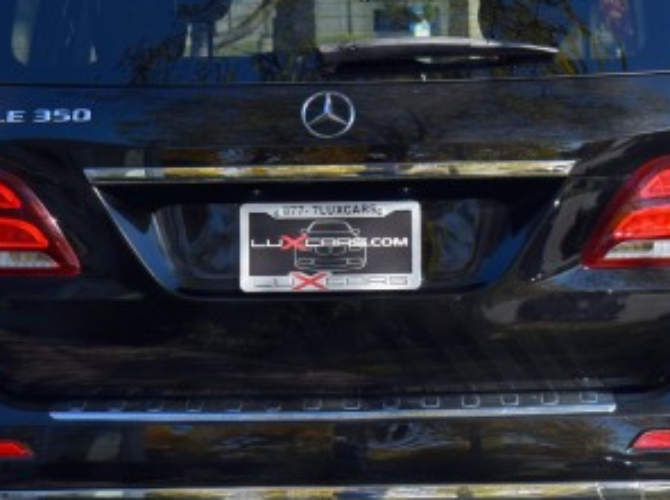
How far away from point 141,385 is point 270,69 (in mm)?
679

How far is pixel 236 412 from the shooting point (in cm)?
488

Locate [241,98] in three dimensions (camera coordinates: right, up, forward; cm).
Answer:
(-18, 29, 503)

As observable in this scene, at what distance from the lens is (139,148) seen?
4.98m

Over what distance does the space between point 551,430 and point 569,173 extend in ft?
1.63

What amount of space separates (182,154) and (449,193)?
0.52m

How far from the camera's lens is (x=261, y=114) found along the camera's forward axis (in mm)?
5005

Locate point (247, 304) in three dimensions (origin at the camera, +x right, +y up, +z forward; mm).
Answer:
(-166, -103, 4922)

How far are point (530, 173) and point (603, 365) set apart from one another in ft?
1.29

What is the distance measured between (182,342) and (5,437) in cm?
38

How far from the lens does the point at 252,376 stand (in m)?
4.90

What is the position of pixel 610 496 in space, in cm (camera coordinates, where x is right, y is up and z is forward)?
(52, -46, 485)

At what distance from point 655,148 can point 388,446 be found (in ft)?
2.54

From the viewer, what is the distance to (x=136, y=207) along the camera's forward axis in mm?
4997

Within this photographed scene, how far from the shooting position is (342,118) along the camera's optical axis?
4993 millimetres

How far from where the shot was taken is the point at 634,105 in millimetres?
4996

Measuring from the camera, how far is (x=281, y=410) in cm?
488

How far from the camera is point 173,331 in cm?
492
